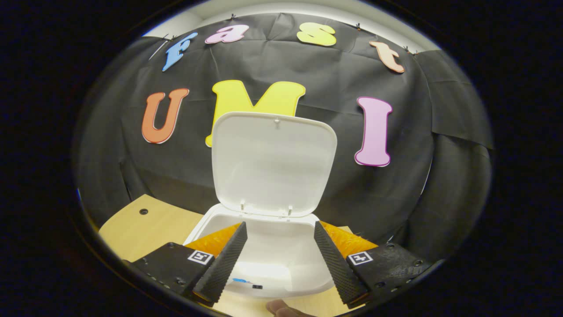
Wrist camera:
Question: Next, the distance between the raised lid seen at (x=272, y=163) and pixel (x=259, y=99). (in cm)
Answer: About 34.9 cm

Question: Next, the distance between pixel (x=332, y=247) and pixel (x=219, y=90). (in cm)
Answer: About 59.2 cm

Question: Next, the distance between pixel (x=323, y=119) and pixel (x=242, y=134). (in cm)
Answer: About 35.6 cm

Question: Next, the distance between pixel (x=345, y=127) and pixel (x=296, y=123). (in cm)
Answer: About 34.1 cm

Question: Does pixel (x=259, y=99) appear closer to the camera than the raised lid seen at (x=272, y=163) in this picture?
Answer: No

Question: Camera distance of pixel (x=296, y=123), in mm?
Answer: About 192 mm

